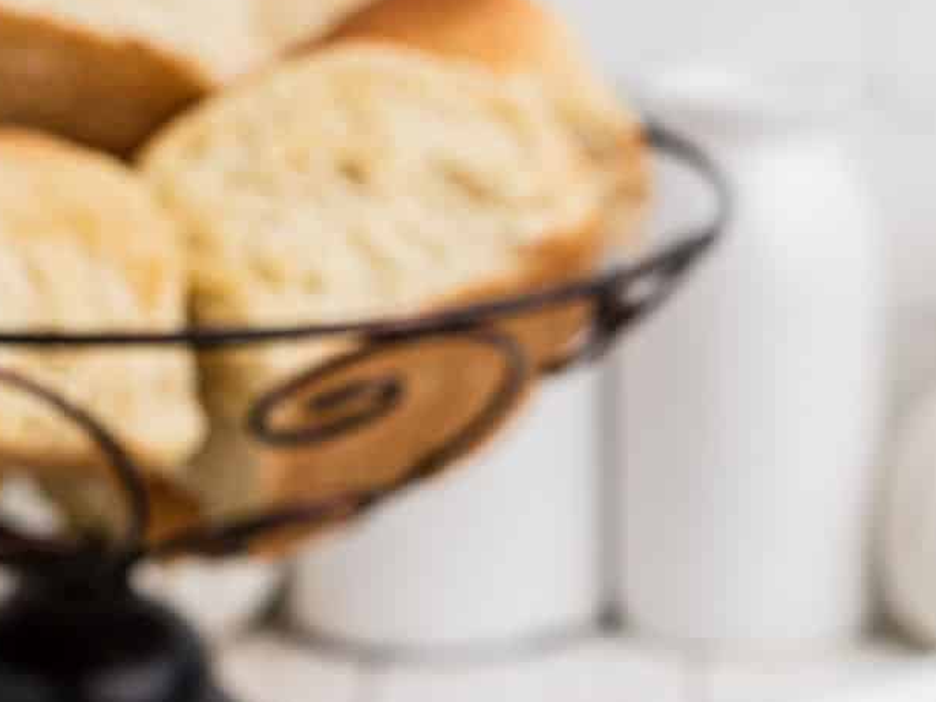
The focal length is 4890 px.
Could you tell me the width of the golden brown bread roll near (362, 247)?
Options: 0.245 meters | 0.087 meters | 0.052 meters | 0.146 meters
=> 0.087 meters
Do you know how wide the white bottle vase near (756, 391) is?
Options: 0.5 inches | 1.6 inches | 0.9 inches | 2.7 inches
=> 2.7 inches
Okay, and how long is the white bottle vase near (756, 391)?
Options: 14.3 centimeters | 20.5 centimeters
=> 14.3 centimeters
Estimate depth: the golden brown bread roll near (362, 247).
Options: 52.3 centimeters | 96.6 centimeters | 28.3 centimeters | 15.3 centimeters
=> 96.6 centimeters
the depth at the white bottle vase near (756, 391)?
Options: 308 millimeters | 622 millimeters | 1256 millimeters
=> 1256 millimeters
